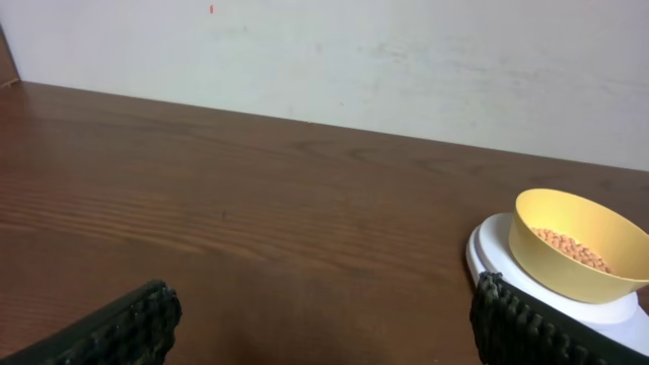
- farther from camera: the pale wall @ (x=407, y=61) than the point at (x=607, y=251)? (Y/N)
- Y
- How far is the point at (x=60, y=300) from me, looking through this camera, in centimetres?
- around 25.1 centimetres
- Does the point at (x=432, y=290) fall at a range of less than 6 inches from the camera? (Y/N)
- N
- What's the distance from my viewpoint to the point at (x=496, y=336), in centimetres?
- around 8.6 centimetres
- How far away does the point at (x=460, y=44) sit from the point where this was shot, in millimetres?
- around 526 millimetres
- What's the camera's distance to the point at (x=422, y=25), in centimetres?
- around 51.3 centimetres
